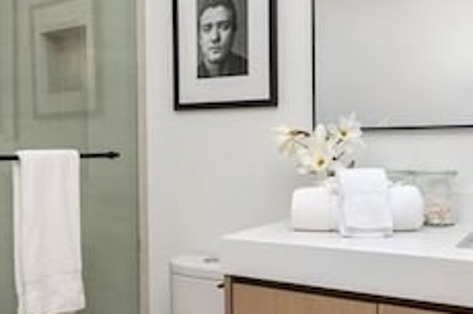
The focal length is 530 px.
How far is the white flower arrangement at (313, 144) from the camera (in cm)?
159.0
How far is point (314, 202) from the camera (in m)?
1.48
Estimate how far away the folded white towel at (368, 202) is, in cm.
139.5
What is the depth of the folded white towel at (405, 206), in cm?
146.3
